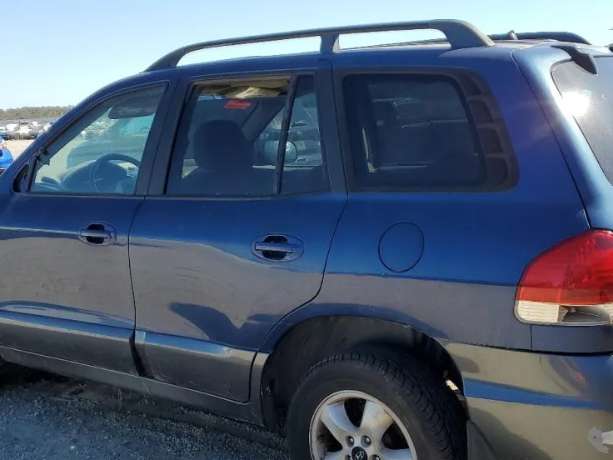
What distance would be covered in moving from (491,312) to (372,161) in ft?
2.59

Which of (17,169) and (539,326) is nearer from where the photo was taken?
(539,326)

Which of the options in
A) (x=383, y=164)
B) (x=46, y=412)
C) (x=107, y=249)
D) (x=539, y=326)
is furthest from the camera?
(x=46, y=412)

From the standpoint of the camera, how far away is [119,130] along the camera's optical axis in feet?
13.4

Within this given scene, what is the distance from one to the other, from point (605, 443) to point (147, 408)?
2790mm

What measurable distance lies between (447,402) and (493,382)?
253 millimetres

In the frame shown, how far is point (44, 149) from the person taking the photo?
4303 mm

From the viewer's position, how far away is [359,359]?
2976 mm

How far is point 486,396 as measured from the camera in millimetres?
2711

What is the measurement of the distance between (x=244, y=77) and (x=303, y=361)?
129cm

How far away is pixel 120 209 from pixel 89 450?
1250 millimetres

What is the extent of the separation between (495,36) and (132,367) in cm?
228

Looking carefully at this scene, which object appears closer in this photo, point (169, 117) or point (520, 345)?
point (520, 345)

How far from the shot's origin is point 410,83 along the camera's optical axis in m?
3.08

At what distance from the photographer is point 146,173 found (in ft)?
12.5

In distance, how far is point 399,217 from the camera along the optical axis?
292 centimetres

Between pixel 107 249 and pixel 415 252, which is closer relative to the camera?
pixel 415 252

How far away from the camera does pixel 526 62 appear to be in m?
2.86

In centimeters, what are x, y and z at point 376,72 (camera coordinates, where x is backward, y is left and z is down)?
(-316, -28, -61)

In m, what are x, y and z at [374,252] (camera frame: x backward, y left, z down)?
(-2.92, -0.25, 0.08)

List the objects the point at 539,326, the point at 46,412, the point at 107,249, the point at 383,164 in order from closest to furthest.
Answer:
the point at 539,326
the point at 383,164
the point at 107,249
the point at 46,412

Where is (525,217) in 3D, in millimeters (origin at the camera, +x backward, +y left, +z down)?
(-2645, -727, -40)

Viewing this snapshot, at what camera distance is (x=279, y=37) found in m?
3.68
